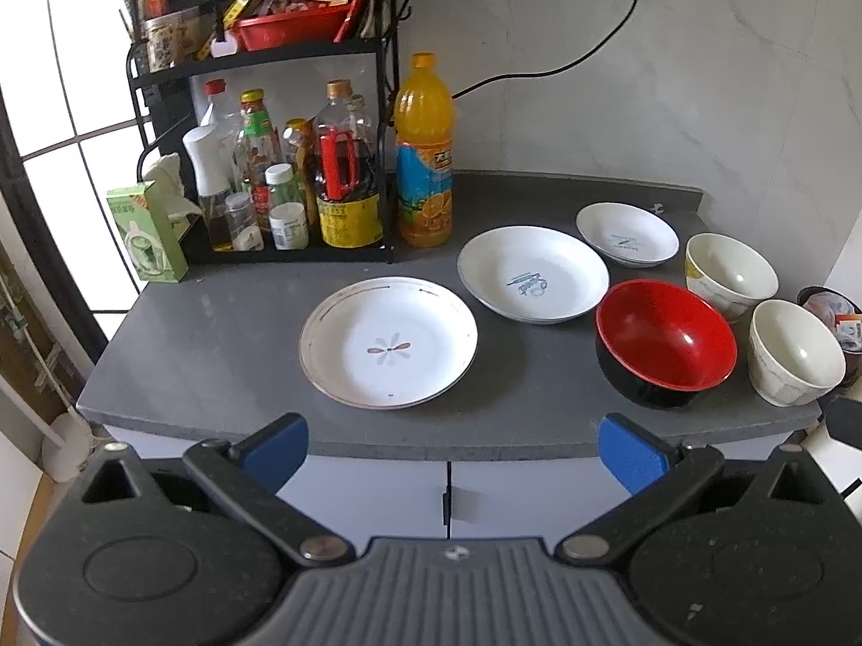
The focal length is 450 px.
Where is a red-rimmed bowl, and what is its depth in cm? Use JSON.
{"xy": [665, 347], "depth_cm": 50.0}
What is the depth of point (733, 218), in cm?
82.4
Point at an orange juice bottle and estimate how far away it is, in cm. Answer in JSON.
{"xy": [424, 106], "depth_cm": 53.1}
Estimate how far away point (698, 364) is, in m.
0.46
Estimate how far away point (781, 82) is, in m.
0.61
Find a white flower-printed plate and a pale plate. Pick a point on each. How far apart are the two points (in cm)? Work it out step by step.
White flower-printed plate: pixel (391, 341), depth ≈ 52.3 cm
Pale plate: pixel (528, 274), depth ≈ 62.4 cm
Gap across the image ≈ 19.9 cm
Depth gap = 62.4 - 52.3 = 10.1 cm
Straight-line distance = √(gap across the image² + depth gap²) = √(19.9² + 10.1²) = 22.3 cm
